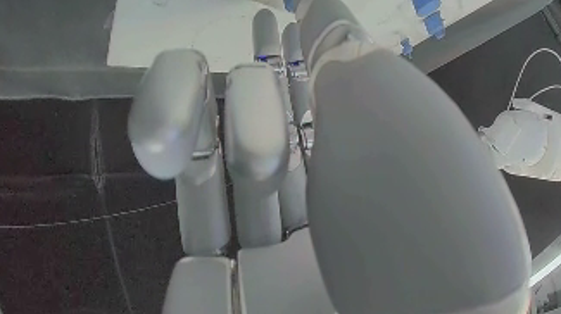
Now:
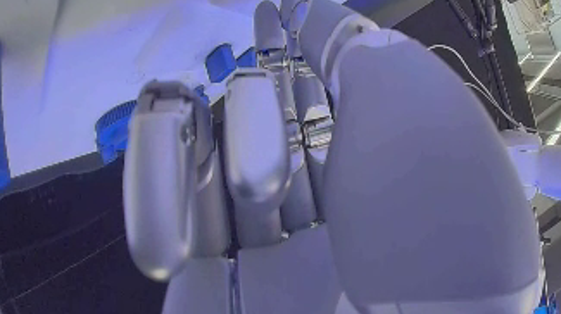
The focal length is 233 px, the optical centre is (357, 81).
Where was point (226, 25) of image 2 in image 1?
out of view
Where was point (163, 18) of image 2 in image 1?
out of view
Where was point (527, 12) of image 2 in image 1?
out of view
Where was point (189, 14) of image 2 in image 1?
out of view
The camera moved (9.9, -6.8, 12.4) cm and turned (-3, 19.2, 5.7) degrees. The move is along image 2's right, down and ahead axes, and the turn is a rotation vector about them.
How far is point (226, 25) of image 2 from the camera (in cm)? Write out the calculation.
Same point in image 1: out of view, so can't triangulate
Estimated depth ≈ 14.3 cm
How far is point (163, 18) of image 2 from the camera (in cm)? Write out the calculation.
Same point in image 1: out of view, so can't triangulate
Estimated depth ≈ 9.6 cm
